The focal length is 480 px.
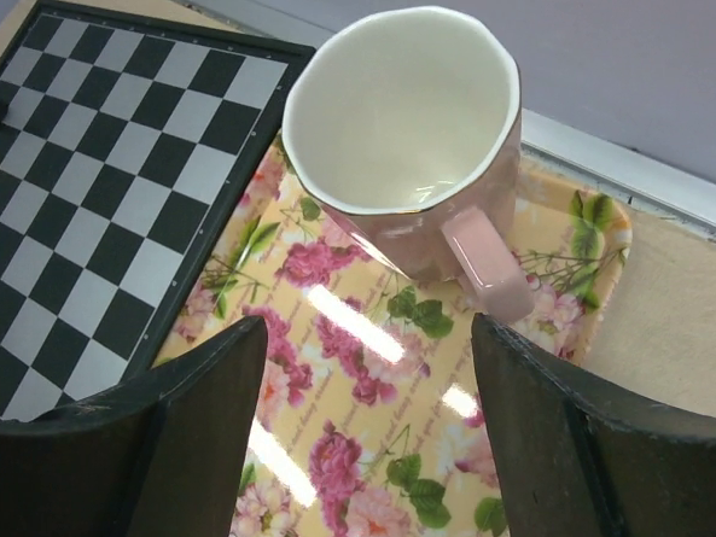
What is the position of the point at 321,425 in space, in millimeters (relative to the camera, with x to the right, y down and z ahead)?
(-19, 82, 250)

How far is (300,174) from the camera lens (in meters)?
0.16

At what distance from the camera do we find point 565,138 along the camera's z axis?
272 mm

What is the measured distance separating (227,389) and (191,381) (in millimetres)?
19

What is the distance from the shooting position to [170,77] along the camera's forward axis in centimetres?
34.7

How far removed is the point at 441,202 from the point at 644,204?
0.17 m

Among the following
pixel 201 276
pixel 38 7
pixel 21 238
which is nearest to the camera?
pixel 201 276

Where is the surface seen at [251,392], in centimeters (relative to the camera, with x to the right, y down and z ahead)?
(-2.9, 3.4, 13.2)

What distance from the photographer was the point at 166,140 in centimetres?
32.9

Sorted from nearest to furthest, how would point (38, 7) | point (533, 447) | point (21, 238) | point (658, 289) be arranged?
point (533, 447) < point (658, 289) < point (21, 238) < point (38, 7)

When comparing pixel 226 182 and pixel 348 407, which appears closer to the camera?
pixel 348 407

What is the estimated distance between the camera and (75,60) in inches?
15.47

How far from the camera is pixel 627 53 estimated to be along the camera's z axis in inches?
8.21

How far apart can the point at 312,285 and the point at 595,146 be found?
0.591 ft

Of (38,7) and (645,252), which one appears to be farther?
(38,7)

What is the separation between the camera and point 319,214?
0.29 metres

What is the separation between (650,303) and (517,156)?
117mm

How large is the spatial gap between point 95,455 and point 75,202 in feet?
1.11

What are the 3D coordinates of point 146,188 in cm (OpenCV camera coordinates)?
(-14.2, -5.4, 32.2)

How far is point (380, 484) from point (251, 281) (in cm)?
13.8

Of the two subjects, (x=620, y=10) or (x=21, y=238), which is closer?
(x=620, y=10)

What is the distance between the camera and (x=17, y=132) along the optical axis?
0.39 metres

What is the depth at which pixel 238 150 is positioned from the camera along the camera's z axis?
0.30 m
